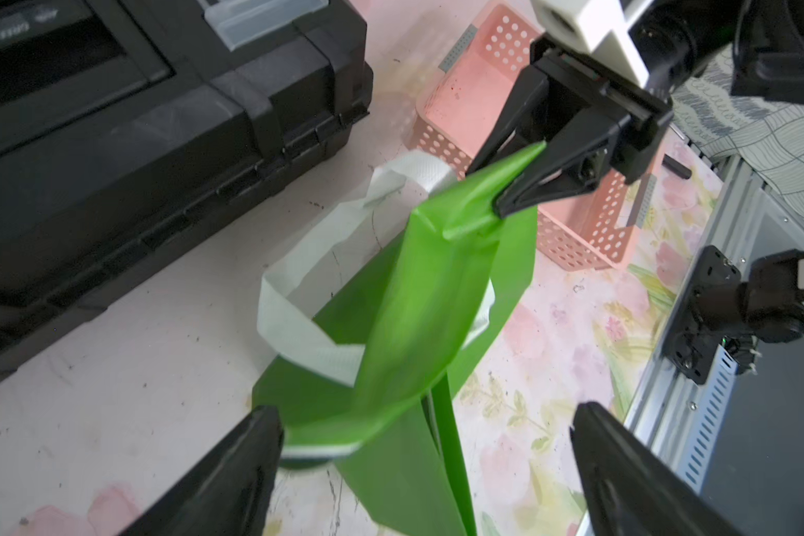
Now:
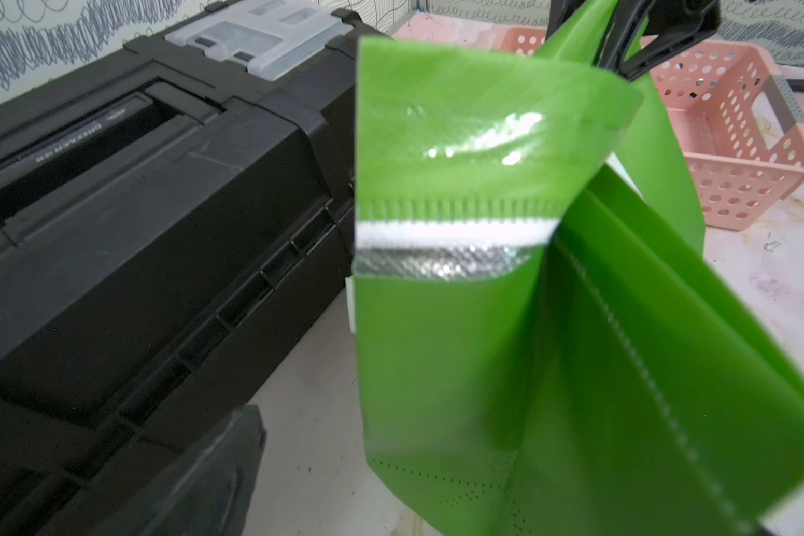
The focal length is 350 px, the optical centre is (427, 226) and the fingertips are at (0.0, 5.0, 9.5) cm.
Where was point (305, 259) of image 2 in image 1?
[226, 207]
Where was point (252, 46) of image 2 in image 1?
out of view
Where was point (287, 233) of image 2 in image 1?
[213, 182]
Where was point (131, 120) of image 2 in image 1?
[62, 28]
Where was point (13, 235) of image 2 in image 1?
out of view
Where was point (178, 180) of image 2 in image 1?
[119, 146]
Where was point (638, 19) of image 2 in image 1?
[539, 179]
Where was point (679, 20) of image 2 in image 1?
[574, 176]
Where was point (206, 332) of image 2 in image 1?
[127, 250]
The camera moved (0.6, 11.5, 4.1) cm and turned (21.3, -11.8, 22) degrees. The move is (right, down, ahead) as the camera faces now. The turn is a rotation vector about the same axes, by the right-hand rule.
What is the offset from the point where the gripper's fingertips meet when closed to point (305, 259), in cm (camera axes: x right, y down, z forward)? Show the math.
In image 1: (226, 207)
Lens distortion: small
Without the rotation = (226, 207) rotated by (-21.3, 11.8, -22) degrees = (331, 399)
Shift in y = 399 - 259 = 140 px
Pixels from centre = 399 - 226 = 173 px
Depth = (focal length · move down - pixels from centre · move ahead) / shift = (350 · 11.5 - 173 · 4.1) / 140 = (4025 - 709.3) / 140 = 3315.7 / 140 = 23.7 cm
Right of the camera = (x - centre x) · depth / focal length = (305 - 427) · 23.7 / 350 = -8.3 cm
Down from the camera = (y - centre y) · depth / focal length = (259 - 226) · 23.7 / 350 = 2.2 cm
Offset = (right, down, depth) - fingertips = (-8.3, 2.2, 23.7) - (0.0, 5.0, 9.5) = (-8.3, -2.8, 14.2) cm
Between the fingers? no
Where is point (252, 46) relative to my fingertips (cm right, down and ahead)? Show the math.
In image 1: out of view, so can't triangulate
Depth by eye ≈ 25.1 cm
Right of the camera ≈ -12.5 cm
Down from the camera ≈ -12.1 cm
Offset = (right, down, depth) - fingertips = (-12.5, -12.1, 25.1) - (0.0, 5.0, 9.5) = (-12.5, -17.1, 15.6) cm
Between the fingers? no
